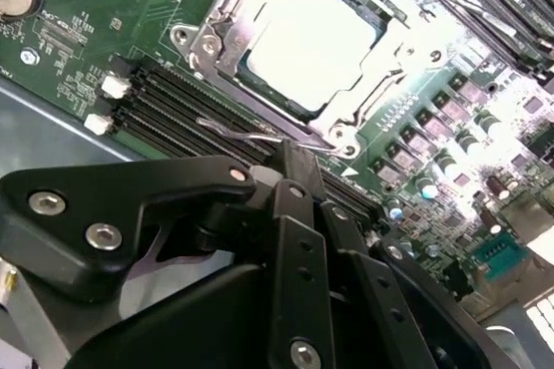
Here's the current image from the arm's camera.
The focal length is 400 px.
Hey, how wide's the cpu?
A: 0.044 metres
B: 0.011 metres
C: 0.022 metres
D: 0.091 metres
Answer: A
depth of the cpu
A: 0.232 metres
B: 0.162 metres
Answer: B
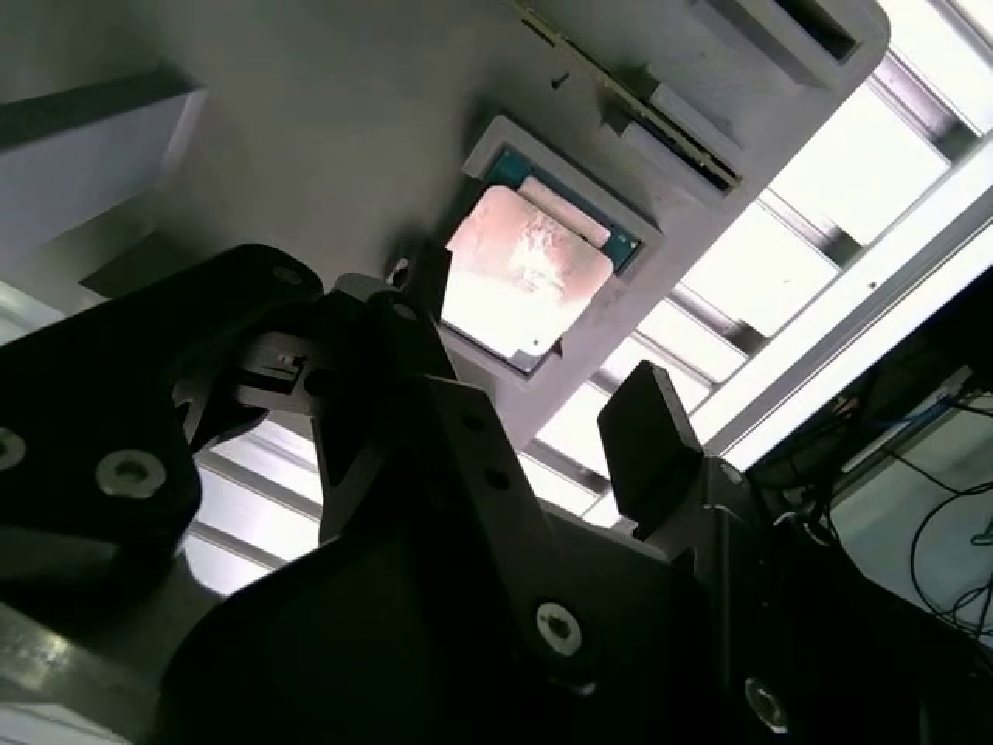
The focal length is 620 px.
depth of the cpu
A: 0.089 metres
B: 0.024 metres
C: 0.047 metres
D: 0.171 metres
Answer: D
